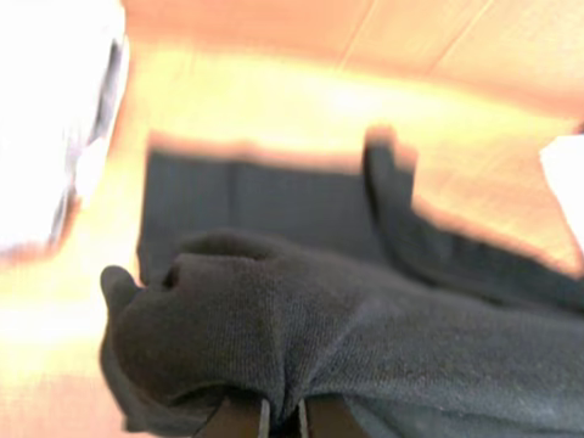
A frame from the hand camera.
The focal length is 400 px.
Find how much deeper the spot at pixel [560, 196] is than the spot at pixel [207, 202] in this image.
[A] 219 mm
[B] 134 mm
[B] 134 mm

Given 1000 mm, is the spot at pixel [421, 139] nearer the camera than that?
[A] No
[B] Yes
[B] Yes

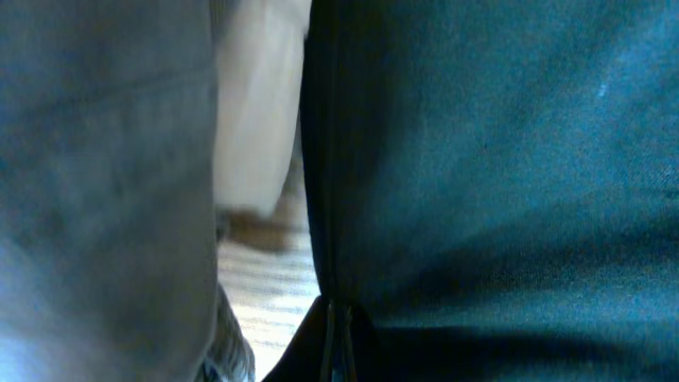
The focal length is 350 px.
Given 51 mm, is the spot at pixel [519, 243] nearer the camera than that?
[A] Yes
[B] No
[B] No

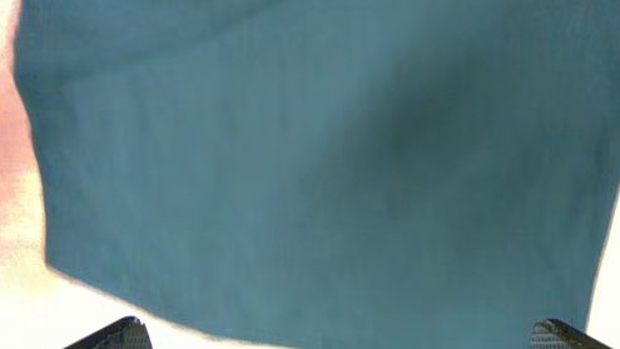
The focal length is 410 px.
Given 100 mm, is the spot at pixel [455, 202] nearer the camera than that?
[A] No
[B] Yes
[A] No

